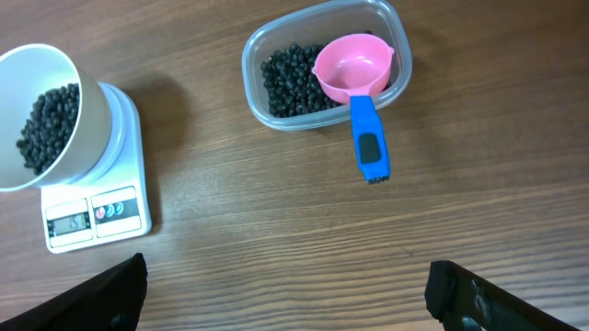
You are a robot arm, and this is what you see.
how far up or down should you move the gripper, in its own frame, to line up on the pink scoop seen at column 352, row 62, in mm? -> It's 38 mm up in the gripper's frame.
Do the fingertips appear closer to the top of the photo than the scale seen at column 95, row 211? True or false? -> False.
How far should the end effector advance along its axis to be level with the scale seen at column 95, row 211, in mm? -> 246 mm from the fingertips.
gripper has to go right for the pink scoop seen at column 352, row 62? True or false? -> True.
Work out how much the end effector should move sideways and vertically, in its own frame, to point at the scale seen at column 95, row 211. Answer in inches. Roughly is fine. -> Move 10 in to the left and 5 in down.
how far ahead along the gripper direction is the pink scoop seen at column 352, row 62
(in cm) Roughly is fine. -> I'd say 26 cm.
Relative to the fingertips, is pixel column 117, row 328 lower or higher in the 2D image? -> Pixel column 117, row 328 is lower in the 2D image.
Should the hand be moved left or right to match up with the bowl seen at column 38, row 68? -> My answer: left.
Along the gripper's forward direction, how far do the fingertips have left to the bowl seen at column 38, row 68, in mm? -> Still 305 mm.
